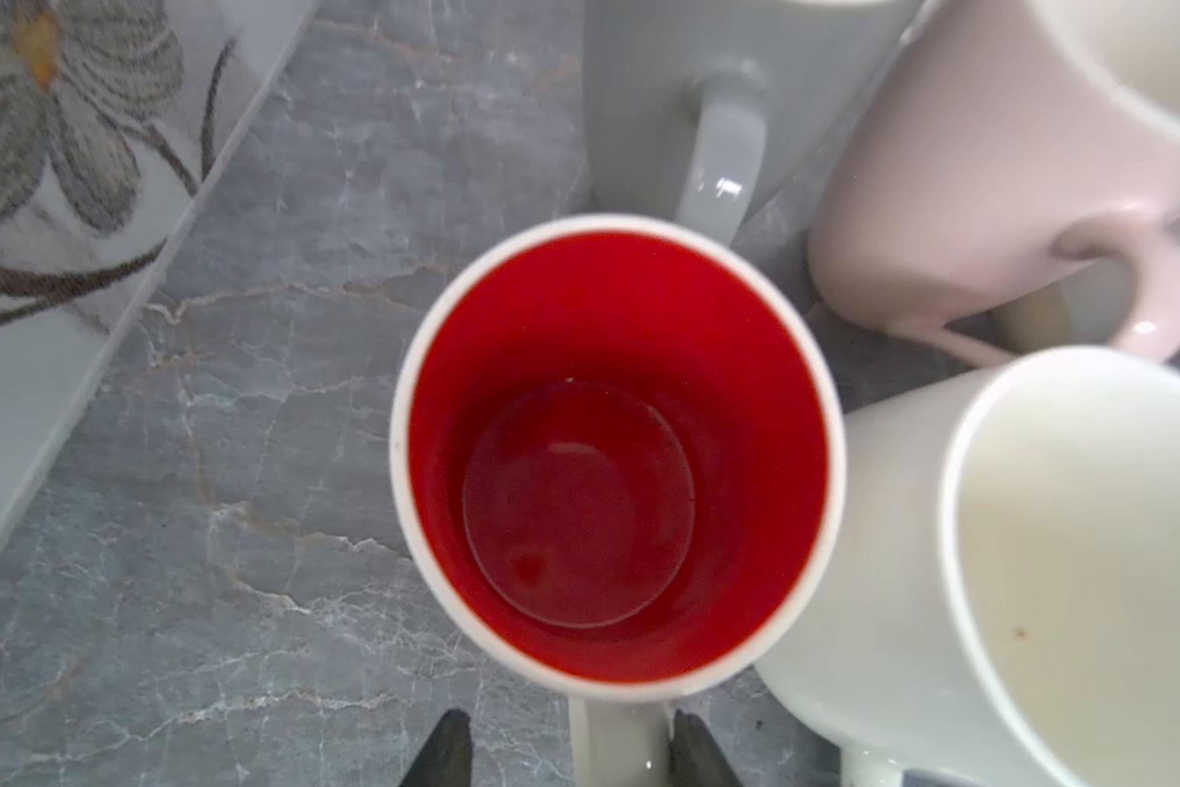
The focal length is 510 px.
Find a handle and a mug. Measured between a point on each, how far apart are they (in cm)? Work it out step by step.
Handle: at (728, 150), depth: about 10.2 cm
Mug: at (1125, 548), depth: about 11.8 cm
Offset in the image plane: about 12.4 cm
Depth offset = 11.8 - 10.2 = 1.6 cm
Total distance = sqrt(offset in the image plane^2 + depth offset^2) = sqrt(12.4^2 + 1.6^2) = 12.5 cm
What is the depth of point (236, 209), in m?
0.18
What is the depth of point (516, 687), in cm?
15.2
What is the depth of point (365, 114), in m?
0.20
